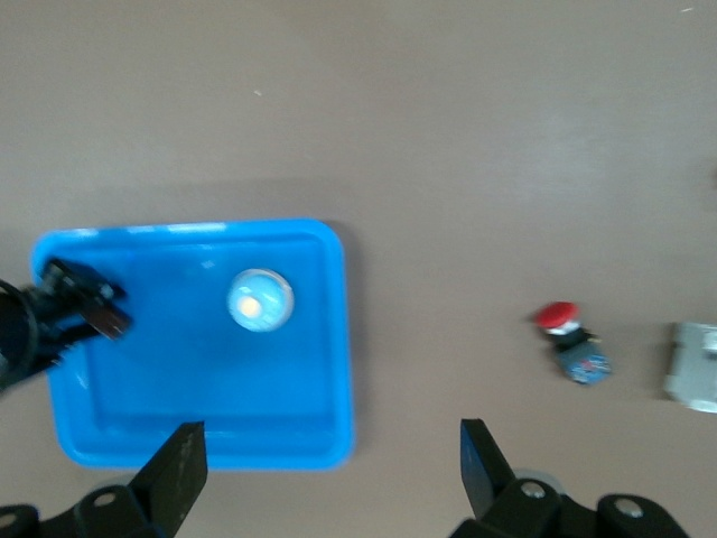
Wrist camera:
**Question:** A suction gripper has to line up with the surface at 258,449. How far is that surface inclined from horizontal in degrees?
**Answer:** about 58 deg

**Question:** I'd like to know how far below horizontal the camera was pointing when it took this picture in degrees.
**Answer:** about 80 deg

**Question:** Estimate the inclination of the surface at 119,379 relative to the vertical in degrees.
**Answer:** about 89 deg

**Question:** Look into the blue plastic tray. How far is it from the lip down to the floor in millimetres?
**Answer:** about 30 mm

